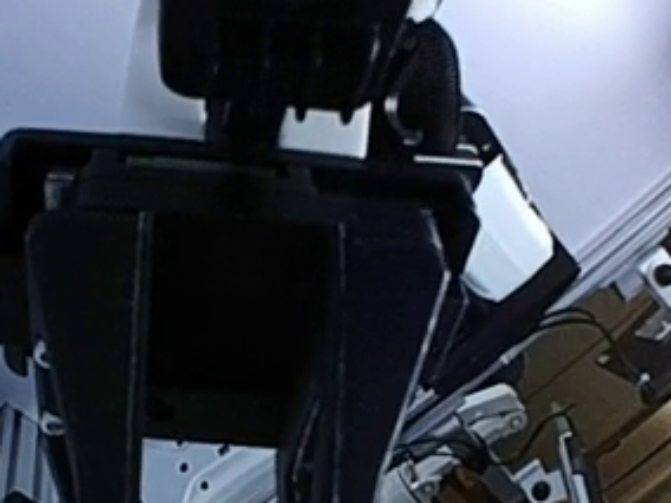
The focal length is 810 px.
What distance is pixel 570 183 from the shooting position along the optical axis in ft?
2.49

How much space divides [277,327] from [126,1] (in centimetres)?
47.7

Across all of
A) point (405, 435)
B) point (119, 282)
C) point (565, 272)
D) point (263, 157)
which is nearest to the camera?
point (119, 282)

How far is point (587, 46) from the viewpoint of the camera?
699 millimetres

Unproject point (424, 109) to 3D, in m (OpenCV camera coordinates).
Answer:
(0.031, -0.048, 0.270)

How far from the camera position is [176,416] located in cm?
17.9

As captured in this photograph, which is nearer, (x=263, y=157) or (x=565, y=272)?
(x=263, y=157)

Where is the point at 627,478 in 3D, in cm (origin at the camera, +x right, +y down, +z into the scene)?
(194.3, 140.9, 490.8)

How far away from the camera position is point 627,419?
4.73 m

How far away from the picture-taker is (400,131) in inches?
10.35

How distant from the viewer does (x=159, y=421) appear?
17.8 cm

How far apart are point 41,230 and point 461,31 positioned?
0.58 m

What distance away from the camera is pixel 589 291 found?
79.5cm

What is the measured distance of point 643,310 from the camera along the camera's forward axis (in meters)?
0.82

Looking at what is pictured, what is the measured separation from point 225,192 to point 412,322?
4.4cm

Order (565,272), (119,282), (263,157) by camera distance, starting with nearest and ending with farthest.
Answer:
(119,282)
(263,157)
(565,272)

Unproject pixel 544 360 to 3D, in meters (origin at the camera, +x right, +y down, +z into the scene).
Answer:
(1.145, 0.565, 4.270)

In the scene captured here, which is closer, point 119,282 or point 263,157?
point 119,282

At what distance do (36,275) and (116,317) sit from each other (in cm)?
1.6

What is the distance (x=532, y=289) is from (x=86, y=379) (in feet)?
1.28

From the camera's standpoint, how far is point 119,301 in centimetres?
13.1
